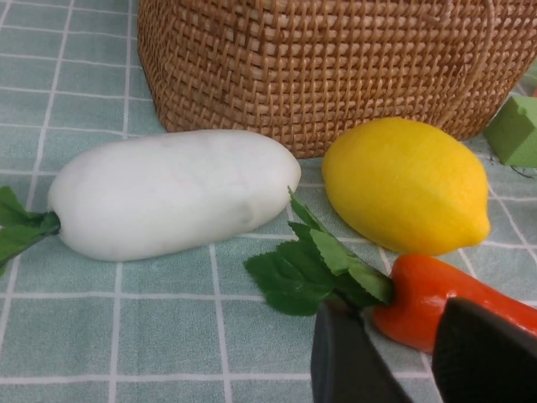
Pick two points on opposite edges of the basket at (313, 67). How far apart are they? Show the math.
True span ≈ 24.6 cm
Edges: (146, 78), (519, 78)
Apparent span = 519 - 146 = 373 px
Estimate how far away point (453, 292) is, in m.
0.215
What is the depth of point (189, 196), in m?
0.231
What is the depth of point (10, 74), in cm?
34.1
